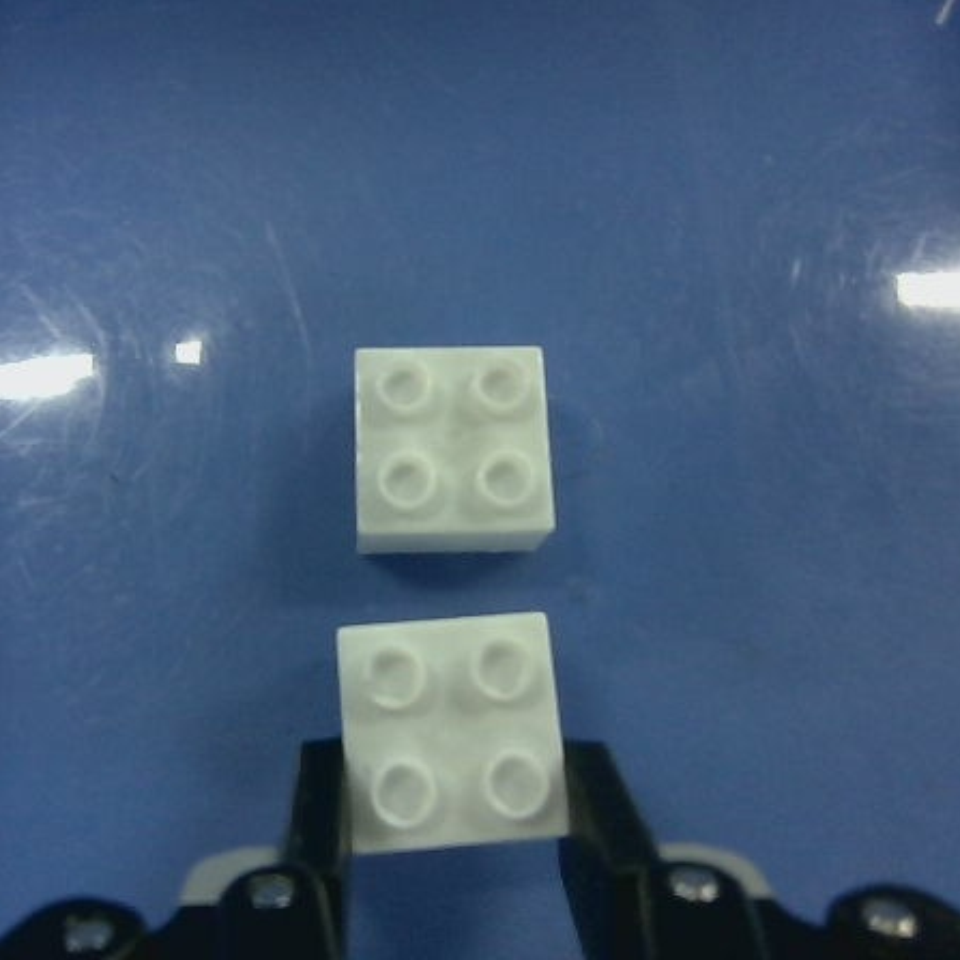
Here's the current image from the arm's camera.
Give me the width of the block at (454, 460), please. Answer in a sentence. A grasp on the block at (454, 460) requires a jaw opening of about 3.1 cm.
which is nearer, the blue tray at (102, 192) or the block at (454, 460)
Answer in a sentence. Looking at the blue tray at (102, 192) and the block at (454, 460), what sits nearer the lens is the block.
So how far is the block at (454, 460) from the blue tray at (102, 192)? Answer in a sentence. A straight line from the block at (454, 460) to the blue tray at (102, 192) would be 9.2 cm long.
